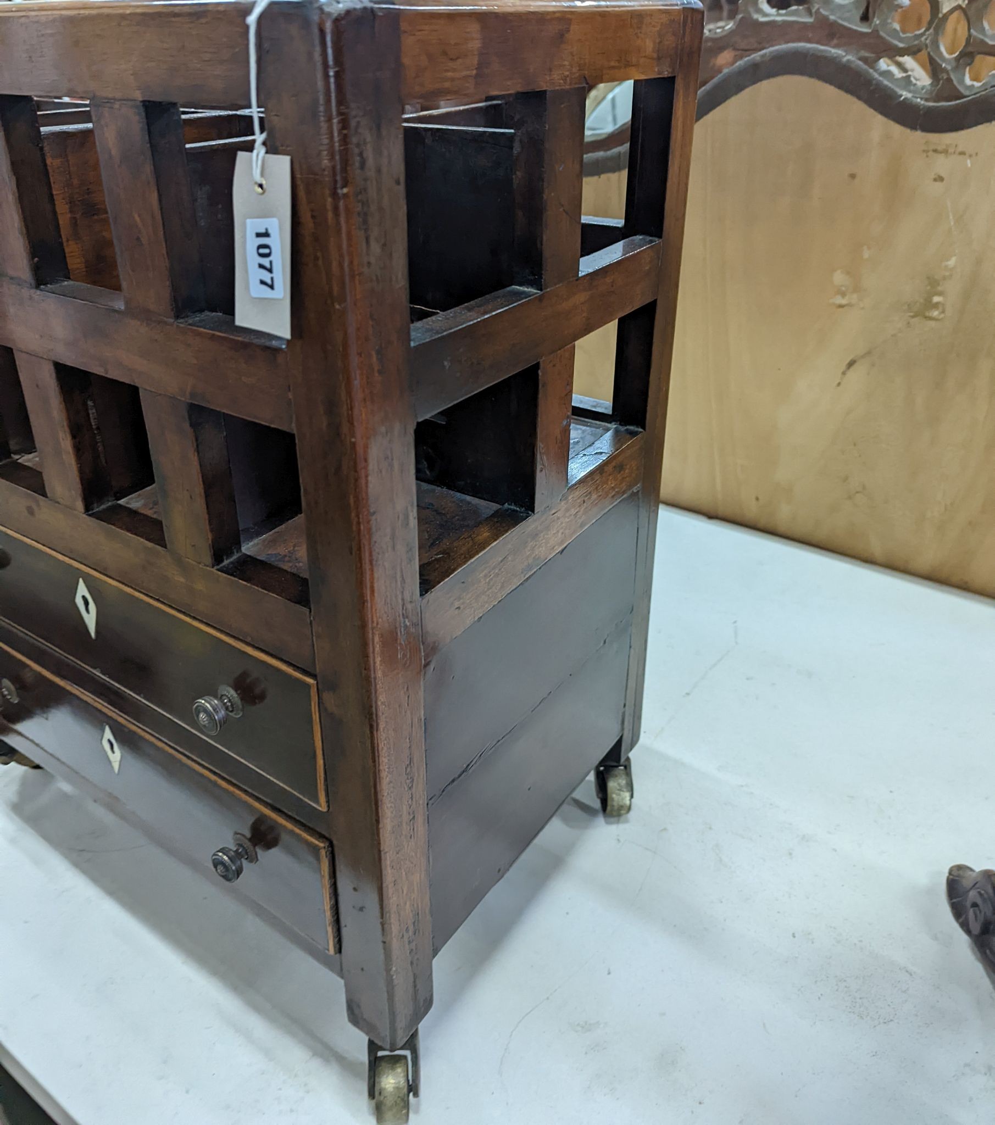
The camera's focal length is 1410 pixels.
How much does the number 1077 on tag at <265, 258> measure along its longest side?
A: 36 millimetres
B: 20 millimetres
A

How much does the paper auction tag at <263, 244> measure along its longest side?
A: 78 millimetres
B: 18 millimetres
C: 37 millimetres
A

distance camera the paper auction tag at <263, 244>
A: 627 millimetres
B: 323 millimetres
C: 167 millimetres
A

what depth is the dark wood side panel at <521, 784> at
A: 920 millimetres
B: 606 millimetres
A

